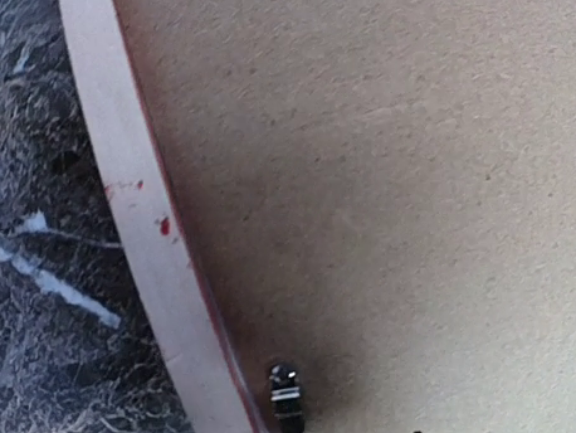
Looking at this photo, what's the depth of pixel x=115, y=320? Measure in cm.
Pixel x=115, y=320 sits about 12.1 centimetres away.
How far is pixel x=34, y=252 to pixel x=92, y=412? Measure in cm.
About 5.5 centimetres.
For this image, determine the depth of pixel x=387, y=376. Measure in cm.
The depth is 11.9 centimetres.
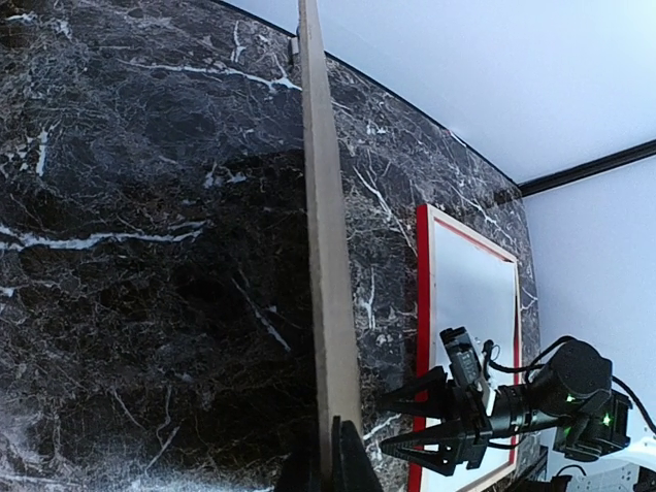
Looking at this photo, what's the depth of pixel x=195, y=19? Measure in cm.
Pixel x=195, y=19 sits about 31.8 centimetres away.
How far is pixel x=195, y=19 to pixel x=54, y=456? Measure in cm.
About 43.0 centimetres.
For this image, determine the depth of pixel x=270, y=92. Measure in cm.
The depth is 36.4 centimetres.
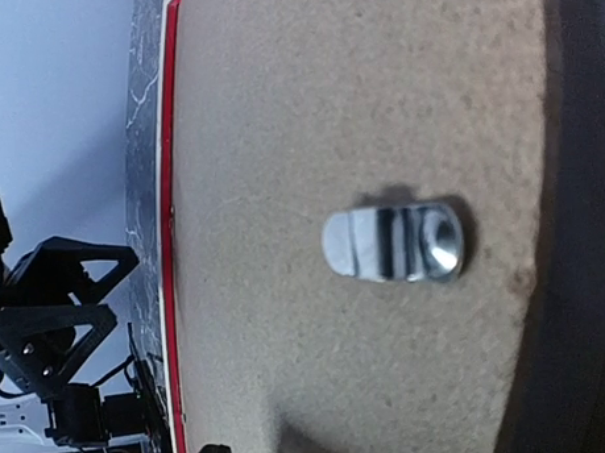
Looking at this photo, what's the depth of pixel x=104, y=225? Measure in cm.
Pixel x=104, y=225 sits about 70.0 centimetres away.
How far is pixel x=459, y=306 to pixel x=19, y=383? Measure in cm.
About 31.0 centimetres.
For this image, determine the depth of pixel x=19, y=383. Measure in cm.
The depth is 25.8 centimetres.
